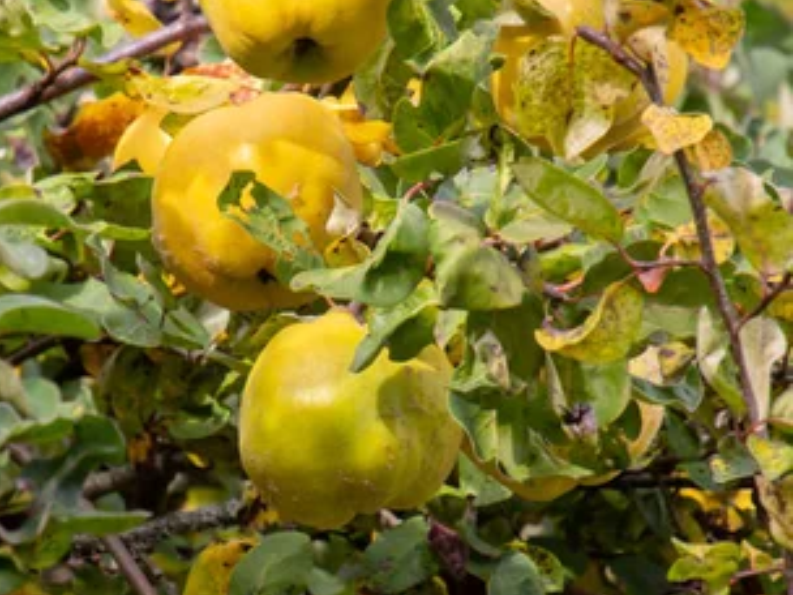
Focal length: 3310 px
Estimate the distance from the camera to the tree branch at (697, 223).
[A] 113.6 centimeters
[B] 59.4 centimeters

A

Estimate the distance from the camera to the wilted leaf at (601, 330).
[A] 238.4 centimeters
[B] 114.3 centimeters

B

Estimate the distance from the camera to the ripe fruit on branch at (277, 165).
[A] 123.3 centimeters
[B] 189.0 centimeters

A

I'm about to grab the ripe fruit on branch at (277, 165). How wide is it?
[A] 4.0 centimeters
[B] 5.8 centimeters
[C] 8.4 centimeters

C

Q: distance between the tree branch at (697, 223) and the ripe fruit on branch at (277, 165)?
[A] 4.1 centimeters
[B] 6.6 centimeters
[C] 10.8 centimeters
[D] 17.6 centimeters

D

